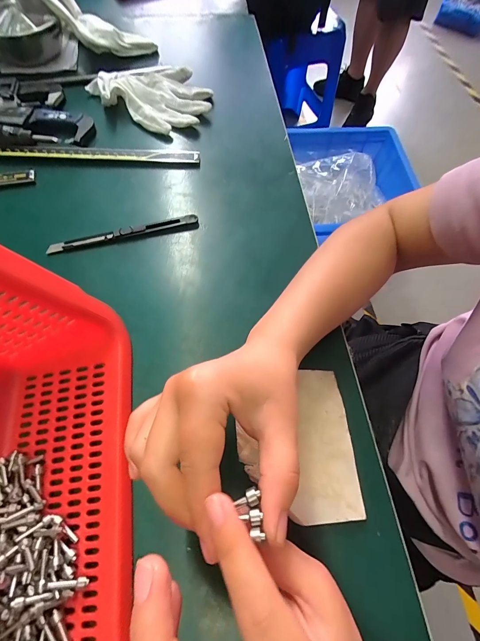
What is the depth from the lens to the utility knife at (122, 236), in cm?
31.5
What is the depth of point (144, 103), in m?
0.38
